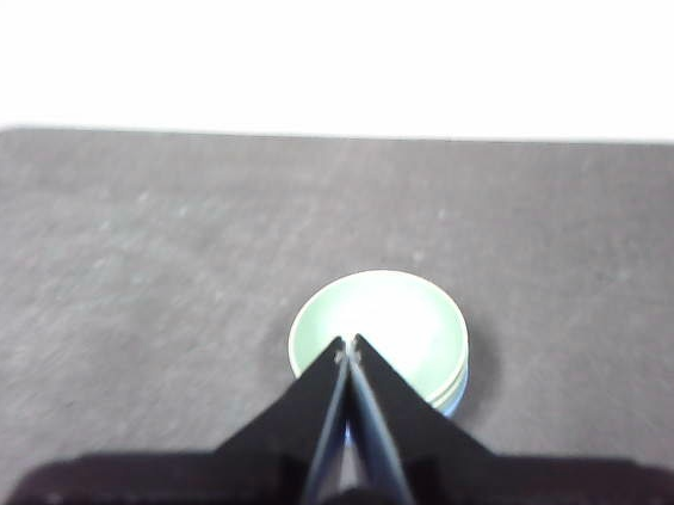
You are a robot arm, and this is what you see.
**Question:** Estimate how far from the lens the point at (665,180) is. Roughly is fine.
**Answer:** Approx. 65 centimetres

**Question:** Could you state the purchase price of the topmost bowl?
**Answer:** The price of the bowl cannot be determined from the photograph.

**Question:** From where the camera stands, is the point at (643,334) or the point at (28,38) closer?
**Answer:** The point at (643,334)

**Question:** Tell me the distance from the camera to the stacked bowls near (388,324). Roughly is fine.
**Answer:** Approx. 46 centimetres

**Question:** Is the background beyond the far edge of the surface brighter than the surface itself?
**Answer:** Yes, the background is considerably brighter than the surface.

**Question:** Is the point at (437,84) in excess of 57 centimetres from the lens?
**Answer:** Yep

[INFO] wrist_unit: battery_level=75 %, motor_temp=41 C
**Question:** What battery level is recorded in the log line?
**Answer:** 75 %

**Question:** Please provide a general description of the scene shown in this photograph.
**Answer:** A small stack of bowls, with a pale green one on top and some blue visible beneath, rests on a dark grey, textured surface. The dark fingers of a gripper extend from the bottom edge and meet in front of the stack. The background beyond the surface is bright white.

